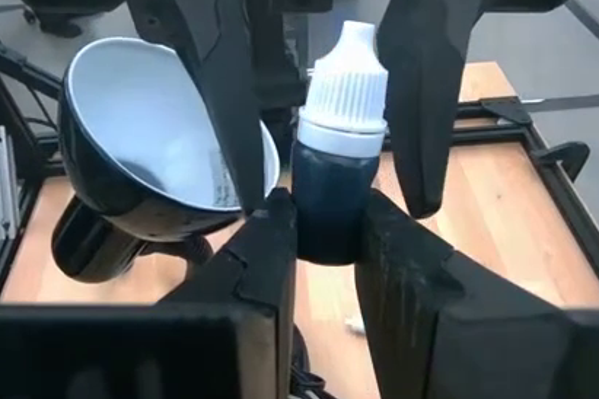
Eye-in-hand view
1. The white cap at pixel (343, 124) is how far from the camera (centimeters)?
9 centimeters.
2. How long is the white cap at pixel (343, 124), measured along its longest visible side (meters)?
0.03 meters.
